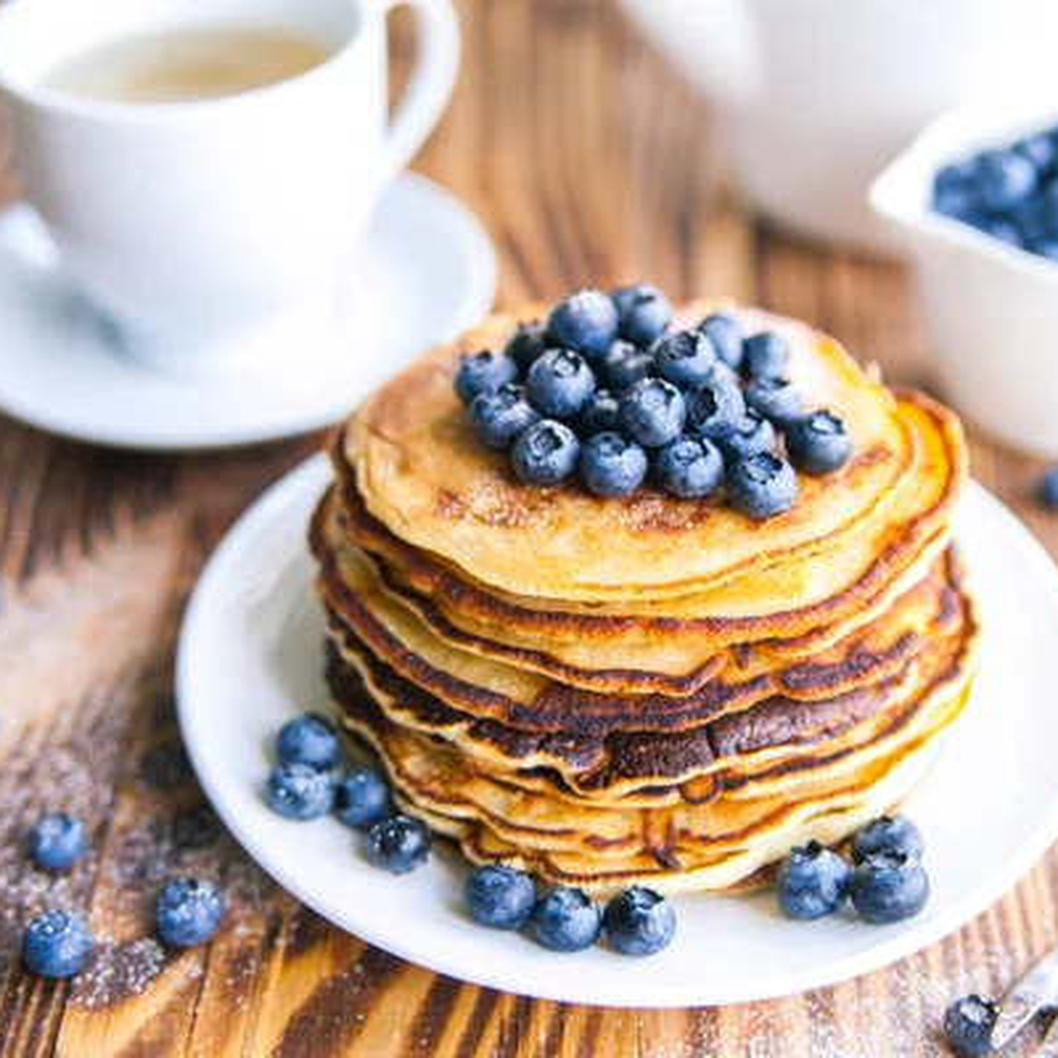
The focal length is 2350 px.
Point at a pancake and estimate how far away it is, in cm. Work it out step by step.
Pixel: (599, 530)
Endpoints: (361, 493), (900, 477)
Size in pixels = √((900 − 361)² + (493 − 477)²) = 539 px
Real size ≈ 10.3 cm
Distance from the camera = focal length × real size ÷ size in pixels = 2350 × 10.3 ÷ 539 = 44.9 cm
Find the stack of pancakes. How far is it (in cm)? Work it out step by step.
Pixel: (644, 633)
Endpoints: (331, 628), (972, 644)
Size in pixels = √((972 − 331)² + (644 − 628)²) = 641 px
Real size ≈ 12.3 cm
Distance from the camera = focal length × real size ÷ size in pixels = 2350 × 12.3 ÷ 641 = 45.1 cm
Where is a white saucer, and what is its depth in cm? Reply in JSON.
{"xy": [718, 940], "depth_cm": 44.4}
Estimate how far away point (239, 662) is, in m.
0.495
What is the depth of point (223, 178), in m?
0.547
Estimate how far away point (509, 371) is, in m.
0.474
